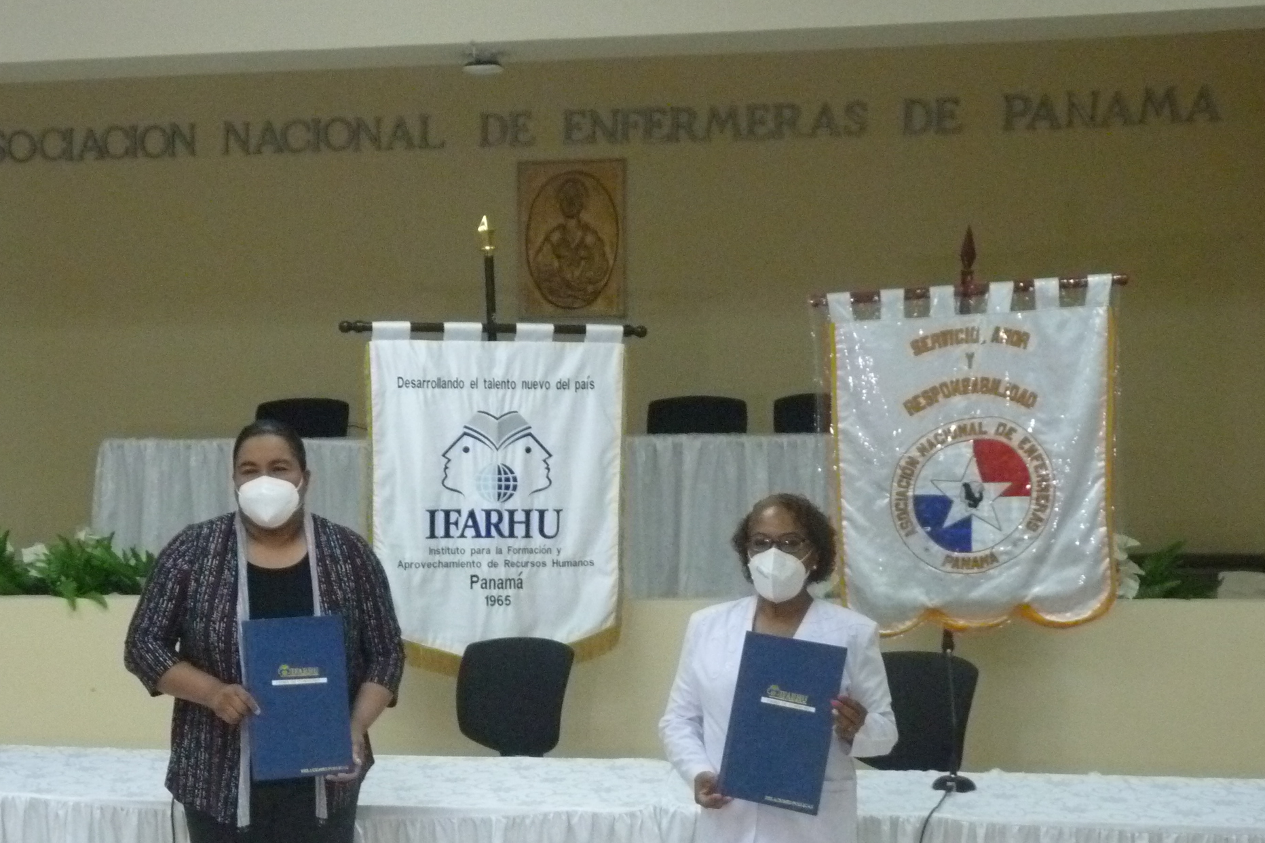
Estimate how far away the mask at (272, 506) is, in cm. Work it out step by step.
Edges: (237, 501), (301, 501)
Actual size ≈ 14.8 cm
Size in pixels = 301 - 237 = 64 px
Focal length ≈ 1960 px
Depth = focal length * actual size / size in pixels = 1960 * 14.8 / 64 = 453.2 cm
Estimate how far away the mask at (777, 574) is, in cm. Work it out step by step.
Edges: (749, 573), (807, 573)
Actual size ≈ 13.1 cm
Size in pixels = 807 - 749 = 58 px
Depth = focal length * actual size / size in pixels = 1960 * 13.1 / 58 = 442.7 cm
